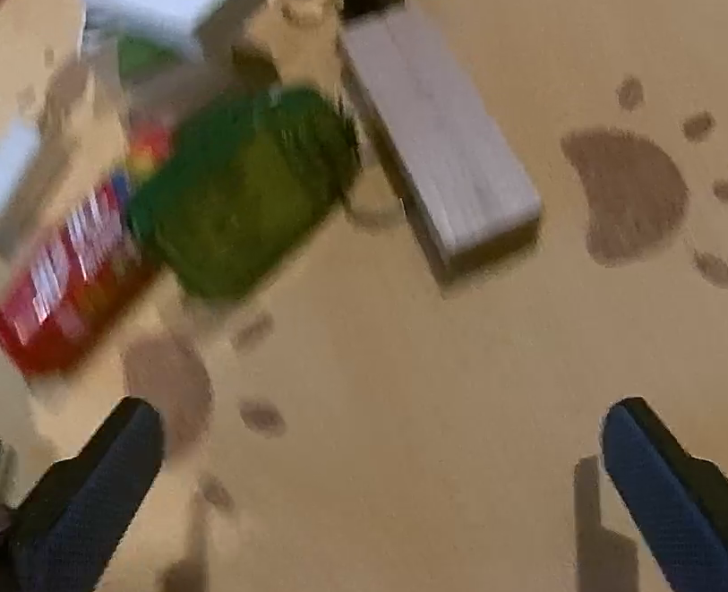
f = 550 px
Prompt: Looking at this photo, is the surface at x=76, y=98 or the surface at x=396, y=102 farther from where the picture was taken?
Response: The surface at x=76, y=98, by depth.

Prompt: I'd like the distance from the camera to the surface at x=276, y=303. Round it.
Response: I'd say 17 cm.

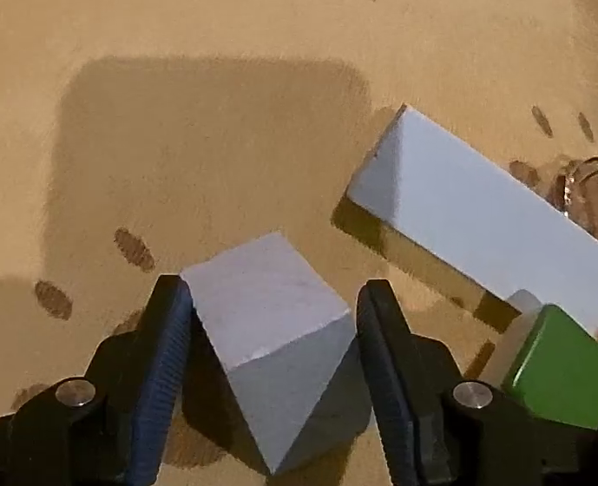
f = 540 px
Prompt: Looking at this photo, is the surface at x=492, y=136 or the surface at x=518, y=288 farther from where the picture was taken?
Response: The surface at x=492, y=136, by depth.

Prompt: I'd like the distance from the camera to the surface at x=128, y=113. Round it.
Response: I'd say 14 cm.

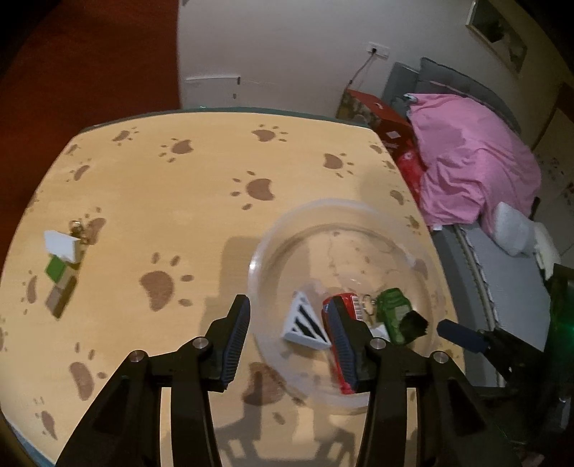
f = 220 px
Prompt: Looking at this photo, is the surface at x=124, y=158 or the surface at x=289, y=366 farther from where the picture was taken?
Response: The surface at x=124, y=158, by depth.

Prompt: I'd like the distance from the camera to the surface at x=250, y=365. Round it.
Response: I'd say 18 cm.

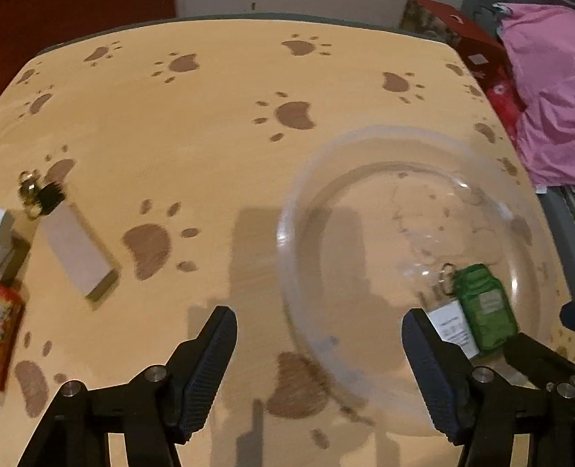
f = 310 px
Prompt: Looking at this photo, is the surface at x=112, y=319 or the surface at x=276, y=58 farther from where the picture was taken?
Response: The surface at x=276, y=58, by depth.

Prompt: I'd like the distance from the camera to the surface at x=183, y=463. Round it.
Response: I'd say 15 cm.

